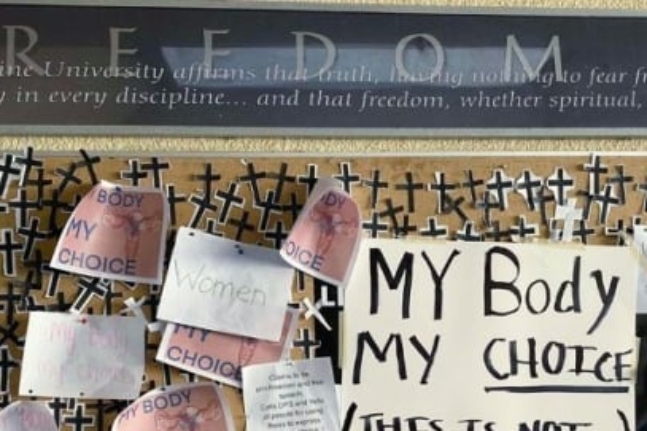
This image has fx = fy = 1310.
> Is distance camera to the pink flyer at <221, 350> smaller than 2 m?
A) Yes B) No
B
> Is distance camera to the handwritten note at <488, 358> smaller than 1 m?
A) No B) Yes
A
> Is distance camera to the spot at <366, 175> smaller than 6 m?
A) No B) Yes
B
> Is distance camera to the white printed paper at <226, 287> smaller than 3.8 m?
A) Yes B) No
A
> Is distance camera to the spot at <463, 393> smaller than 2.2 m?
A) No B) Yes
A
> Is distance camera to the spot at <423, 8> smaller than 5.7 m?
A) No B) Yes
B
